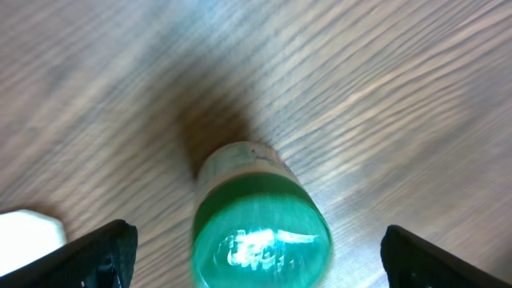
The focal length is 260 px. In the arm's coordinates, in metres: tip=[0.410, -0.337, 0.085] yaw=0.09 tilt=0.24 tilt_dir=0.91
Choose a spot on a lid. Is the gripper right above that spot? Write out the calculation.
Lid: at (260, 220)
Spot straight below the gripper: (249, 217)
Gap right in the image: about 0.005 m
Gap up in the image: about -0.001 m
Image right, in the arm's axes = (cos(yaw), sin(yaw)) = (cos(0.09), sin(0.09)) = (0.996, 0.090)
Image up, in the arm's axes = (-sin(yaw), cos(yaw)) = (-0.090, 0.996)
Move = gap right * image right + gap up * image up = 0.005 * (0.996, 0.090) + (-0.001) * (-0.090, 0.996) = (0.005, -0.001) m
New position = tip + move = (0.410, -0.337) + (0.005, -0.001) = (0.415, -0.338) m
Distance to move = sqrt(0.005^2 + (-0.001)^2) = 0.005 m
Lined up (within 0.02 m)? 0.005 < 0.02, so yes
